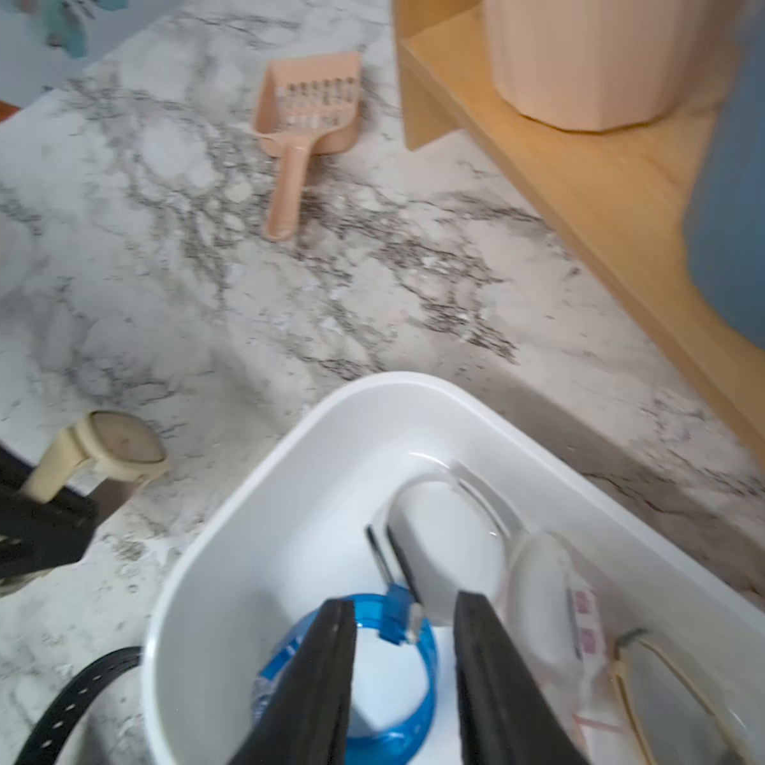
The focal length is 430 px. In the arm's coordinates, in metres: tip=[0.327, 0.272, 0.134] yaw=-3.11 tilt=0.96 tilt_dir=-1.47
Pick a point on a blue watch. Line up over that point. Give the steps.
Blue watch: at (428, 661)
Going straight down, the gripper lands at: (412, 624)
Error right in the image ≈ 0.006 m
Error up in the image ≈ -0.012 m
Image right, in the arm's axes = (cos(yaw), sin(yaw)) = (cos(-3.11), sin(-3.11)) = (-1.000, -0.032)
Image up, in the arm's axes = (-sin(yaw), cos(yaw)) = (0.032, -1.000)
Move = error right · image right + error up · image up = 0.006 · (-1.000, -0.032) + (-0.012) · (0.032, -1.000) = (-0.006, 0.012) m
Target = tip + move = (0.327, 0.272) + (-0.006, 0.012) = (0.321, 0.284) m
Length of the move = √((-0.006)² + 0.012²) = 0.013 m
Lined up before moving (within 0.02 m)? 0.013 < 0.02, so yes
